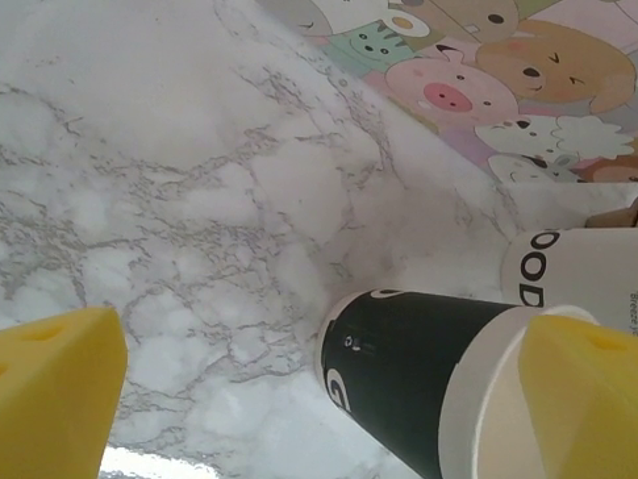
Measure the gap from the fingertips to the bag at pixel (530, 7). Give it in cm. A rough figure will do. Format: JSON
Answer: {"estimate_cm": 14}
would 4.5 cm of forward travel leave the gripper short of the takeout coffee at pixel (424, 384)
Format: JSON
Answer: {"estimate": true}
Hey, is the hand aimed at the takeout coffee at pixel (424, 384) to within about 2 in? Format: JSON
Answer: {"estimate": false}
